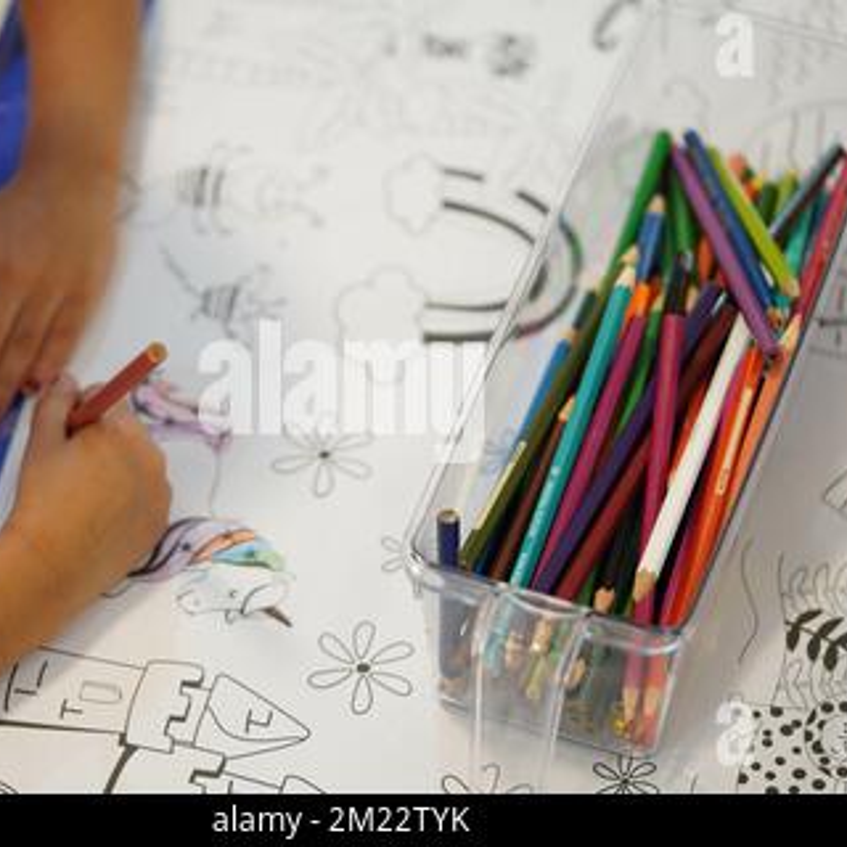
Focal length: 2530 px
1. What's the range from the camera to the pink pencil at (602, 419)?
87.0 cm
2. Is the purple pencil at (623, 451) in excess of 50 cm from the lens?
yes
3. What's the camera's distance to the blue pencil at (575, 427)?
87.0 cm
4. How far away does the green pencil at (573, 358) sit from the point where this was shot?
89.4 cm
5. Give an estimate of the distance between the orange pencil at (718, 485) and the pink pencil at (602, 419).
4.9 cm
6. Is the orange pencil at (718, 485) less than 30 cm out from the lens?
no
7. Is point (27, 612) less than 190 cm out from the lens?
yes
